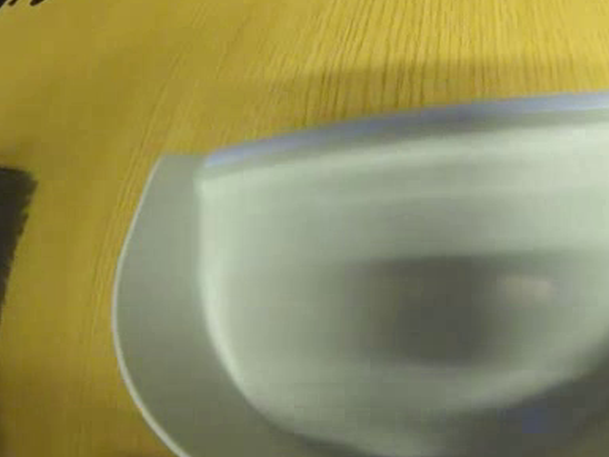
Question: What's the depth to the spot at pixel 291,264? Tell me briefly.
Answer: Measured from the camera, the spot at pixel 291,264 is 18cm away.

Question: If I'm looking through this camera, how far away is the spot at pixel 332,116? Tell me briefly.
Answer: From the lens, the spot at pixel 332,116 is about 21cm away.

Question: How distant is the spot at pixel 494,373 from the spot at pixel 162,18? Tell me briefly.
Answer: The straight-line distance between the spot at pixel 162,18 and the spot at pixel 494,373 is 31cm.

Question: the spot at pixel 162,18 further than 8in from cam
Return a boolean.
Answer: true

